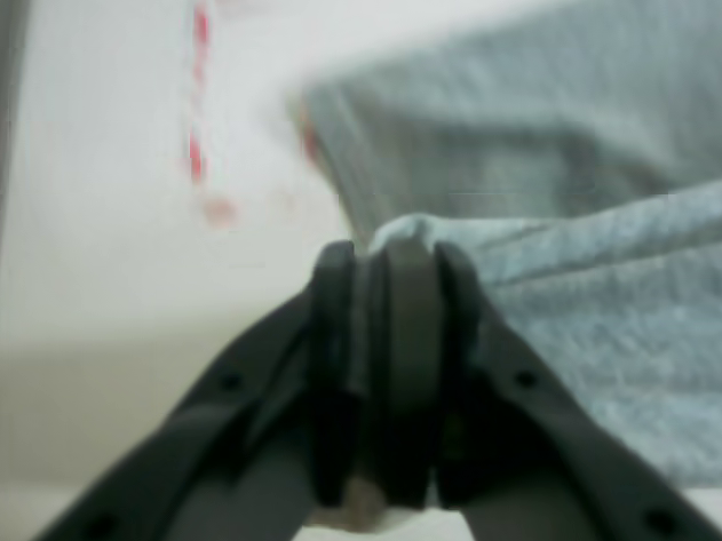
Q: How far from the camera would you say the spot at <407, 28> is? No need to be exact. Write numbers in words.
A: thirty-six centimetres
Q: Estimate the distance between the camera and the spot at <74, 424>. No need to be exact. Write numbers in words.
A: thirty-six centimetres
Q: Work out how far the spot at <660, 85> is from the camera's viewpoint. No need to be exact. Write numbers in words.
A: twenty-eight centimetres
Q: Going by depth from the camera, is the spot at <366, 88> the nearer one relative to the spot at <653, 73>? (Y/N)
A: N
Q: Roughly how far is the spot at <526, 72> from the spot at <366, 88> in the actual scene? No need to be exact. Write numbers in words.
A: nine centimetres
